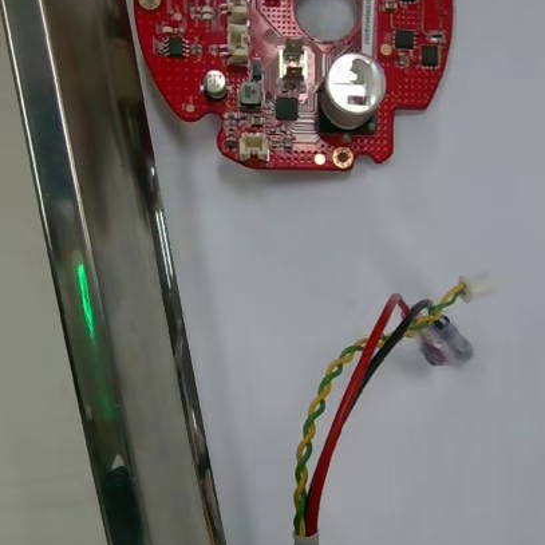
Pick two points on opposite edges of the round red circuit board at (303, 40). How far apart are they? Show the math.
Real span ≈ 9.0 cm
Opposite edges: (139, 40), (450, 40)
Span in pixels = 450 - 139 = 311 px
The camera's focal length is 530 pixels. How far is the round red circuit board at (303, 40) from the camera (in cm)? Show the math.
Distance = focal length × real span / span in pixels = 530 × 9.0 / 311 = 15.3 cm
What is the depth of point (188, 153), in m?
0.163
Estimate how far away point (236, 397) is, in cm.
17.0
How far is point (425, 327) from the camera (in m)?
0.161
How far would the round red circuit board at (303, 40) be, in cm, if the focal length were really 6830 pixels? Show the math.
Distance = focal length × real span / span in pixels = 6830 × 9.0 / 311 = 197.7 cm
